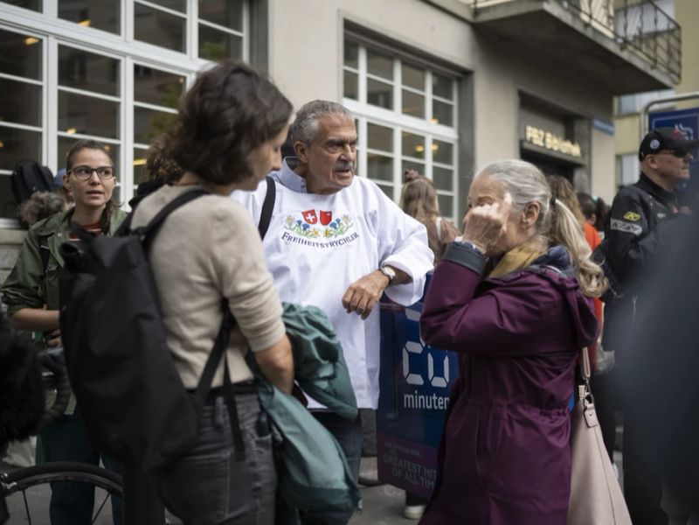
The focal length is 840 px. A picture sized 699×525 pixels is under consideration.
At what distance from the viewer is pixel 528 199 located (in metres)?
2.87

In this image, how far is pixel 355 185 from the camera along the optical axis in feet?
10.8

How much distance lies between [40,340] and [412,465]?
69.5 inches

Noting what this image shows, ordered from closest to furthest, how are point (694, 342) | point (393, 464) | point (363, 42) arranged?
point (694, 342), point (393, 464), point (363, 42)

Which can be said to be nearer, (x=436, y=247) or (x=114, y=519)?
(x=114, y=519)

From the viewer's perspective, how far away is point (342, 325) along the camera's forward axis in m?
3.07

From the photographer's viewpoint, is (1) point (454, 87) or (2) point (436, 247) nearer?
(2) point (436, 247)

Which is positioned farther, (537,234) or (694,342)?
(537,234)

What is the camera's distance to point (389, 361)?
3550mm

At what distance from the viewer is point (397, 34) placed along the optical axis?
1064 centimetres

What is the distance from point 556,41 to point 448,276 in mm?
11454

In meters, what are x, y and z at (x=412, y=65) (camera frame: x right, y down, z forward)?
(0.86, -2.69, 11.47)

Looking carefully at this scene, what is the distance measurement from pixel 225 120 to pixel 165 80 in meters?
6.60

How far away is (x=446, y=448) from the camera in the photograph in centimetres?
277

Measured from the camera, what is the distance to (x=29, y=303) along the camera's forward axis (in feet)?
12.0

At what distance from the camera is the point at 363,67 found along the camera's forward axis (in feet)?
34.8

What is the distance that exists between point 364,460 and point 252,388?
14.9 ft

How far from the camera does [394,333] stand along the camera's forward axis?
3.55 m

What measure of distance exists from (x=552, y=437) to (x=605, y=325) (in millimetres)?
2347

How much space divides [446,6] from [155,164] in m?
8.65

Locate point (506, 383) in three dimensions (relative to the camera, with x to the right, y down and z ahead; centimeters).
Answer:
(49, 38, 265)

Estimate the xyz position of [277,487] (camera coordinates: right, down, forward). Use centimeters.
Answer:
(-18, 55, 207)

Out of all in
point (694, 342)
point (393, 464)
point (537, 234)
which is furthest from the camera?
point (393, 464)
